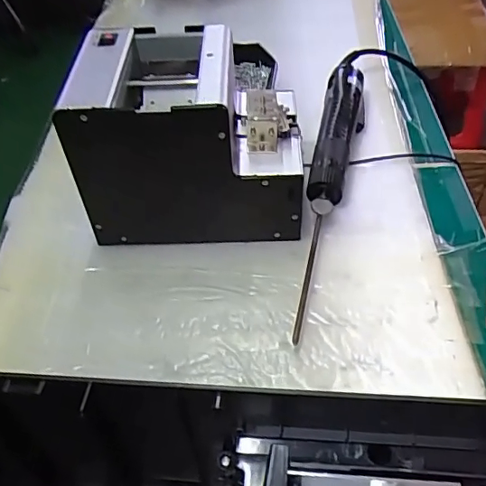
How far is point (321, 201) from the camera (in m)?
0.464
